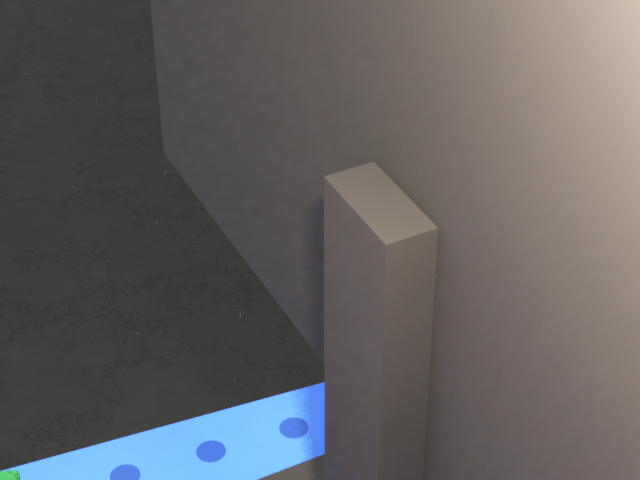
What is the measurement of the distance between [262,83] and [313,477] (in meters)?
0.25

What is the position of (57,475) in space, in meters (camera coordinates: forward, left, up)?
(0.837, 0.160, -0.143)

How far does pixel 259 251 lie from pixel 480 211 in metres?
0.27

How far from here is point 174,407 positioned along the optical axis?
183.1 cm

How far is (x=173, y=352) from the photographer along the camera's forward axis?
1.92 m

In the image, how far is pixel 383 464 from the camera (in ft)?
2.11

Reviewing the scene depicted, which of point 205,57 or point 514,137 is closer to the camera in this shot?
point 514,137

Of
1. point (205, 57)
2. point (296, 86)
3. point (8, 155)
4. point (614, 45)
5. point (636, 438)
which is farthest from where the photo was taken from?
point (8, 155)

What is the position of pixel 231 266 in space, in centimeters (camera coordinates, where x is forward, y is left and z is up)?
(206.7, 13.3, -4.0)

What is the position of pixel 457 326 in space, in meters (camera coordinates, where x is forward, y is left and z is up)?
(0.584, -0.058, -0.037)

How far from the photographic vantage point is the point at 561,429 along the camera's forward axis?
0.53 meters

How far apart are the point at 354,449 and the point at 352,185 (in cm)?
14.3

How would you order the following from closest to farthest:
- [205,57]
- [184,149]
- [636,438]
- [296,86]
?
[636,438]
[296,86]
[205,57]
[184,149]

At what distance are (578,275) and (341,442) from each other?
0.23 m

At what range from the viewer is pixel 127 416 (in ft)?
5.96

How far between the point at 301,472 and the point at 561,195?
39.1 centimetres

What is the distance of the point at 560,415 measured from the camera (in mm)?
525

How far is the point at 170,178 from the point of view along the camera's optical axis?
2250 millimetres

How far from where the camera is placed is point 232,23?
72.3cm

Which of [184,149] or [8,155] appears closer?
[184,149]

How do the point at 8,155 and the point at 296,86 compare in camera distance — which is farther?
the point at 8,155

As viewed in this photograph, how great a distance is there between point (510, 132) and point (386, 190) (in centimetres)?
10.3

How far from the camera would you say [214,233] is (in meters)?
2.13
